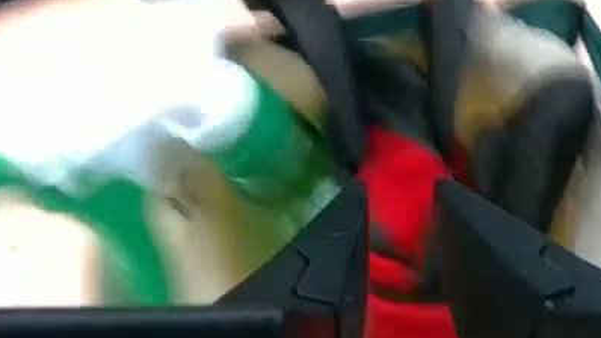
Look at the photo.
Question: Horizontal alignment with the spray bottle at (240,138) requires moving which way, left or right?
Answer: Looks like left.

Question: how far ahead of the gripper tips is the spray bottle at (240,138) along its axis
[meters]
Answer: Roughly 0.034 meters ahead of the tips.

